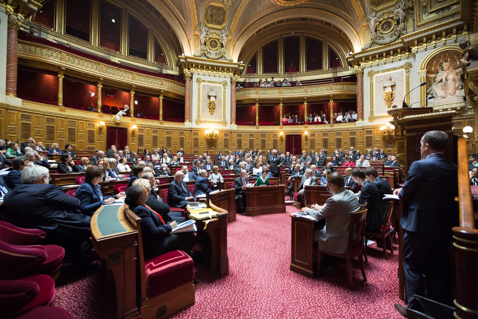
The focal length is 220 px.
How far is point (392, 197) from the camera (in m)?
2.20
